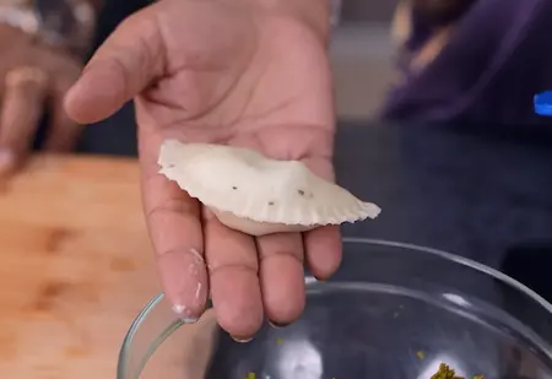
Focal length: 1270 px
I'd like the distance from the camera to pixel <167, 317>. 52.5 cm
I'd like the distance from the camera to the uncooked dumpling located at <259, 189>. 52.6 cm
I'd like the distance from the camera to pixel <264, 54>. 61.3 cm
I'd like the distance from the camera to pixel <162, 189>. 54.2 cm
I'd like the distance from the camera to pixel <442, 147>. 69.8 cm
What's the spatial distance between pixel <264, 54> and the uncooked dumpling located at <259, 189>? 10.9 cm
